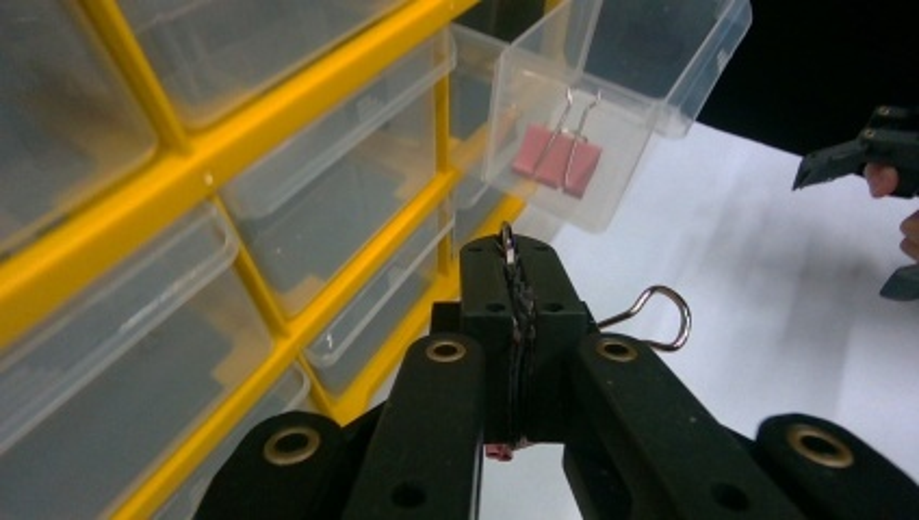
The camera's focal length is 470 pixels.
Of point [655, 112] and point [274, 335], point [655, 112] is higher.
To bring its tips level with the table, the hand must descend 0.20 meters.
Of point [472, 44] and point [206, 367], point [206, 367] is lower.
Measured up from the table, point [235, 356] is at 0.13 meters.
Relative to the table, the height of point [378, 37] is 0.21 meters.
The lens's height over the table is 0.30 meters.
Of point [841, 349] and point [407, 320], point [841, 349] is lower.
